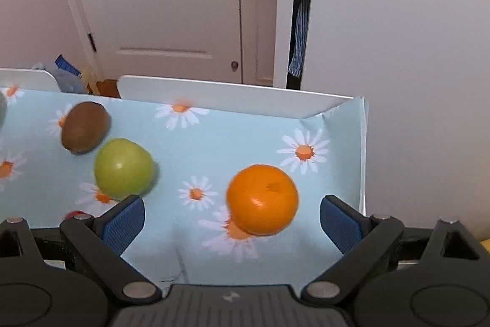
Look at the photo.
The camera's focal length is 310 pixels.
Which direction, right or left, would you tug the apple to get it nearer the middle of the image?
Right.
From the camera's view, which of left or right makes the statement 'the orange seen at x=262, y=199 lies to the ___ of the apple' true?
Right.
